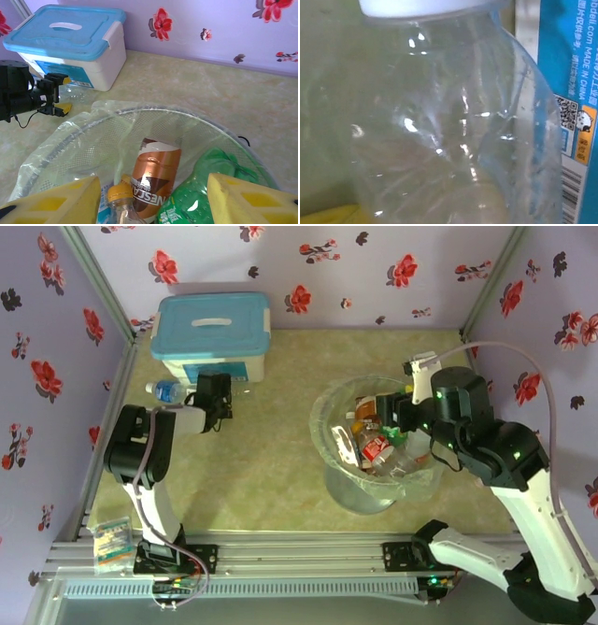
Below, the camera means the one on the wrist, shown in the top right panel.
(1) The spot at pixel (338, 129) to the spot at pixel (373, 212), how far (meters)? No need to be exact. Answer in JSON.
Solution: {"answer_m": 0.03}
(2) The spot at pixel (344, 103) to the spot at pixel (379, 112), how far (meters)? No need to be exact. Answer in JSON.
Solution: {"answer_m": 0.01}
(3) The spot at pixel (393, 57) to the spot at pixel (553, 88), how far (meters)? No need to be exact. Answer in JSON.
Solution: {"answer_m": 0.06}
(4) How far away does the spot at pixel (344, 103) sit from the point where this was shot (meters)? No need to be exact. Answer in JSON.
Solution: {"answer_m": 0.08}
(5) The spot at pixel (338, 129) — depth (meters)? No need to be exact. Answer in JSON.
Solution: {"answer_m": 0.09}
